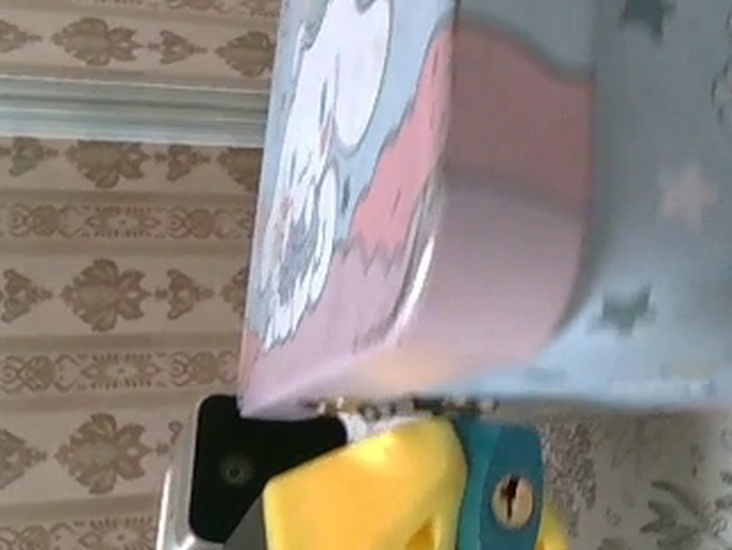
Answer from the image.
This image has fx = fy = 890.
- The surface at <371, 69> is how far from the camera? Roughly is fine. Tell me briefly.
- Roughly 4 in.
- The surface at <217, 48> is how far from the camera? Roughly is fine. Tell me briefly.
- Roughly 33 in.
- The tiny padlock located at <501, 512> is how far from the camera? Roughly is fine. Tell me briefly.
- Roughly 5 in.
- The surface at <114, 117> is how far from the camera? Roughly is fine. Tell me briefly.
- Roughly 34 in.
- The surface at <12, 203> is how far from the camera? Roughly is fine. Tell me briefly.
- Roughly 33 in.
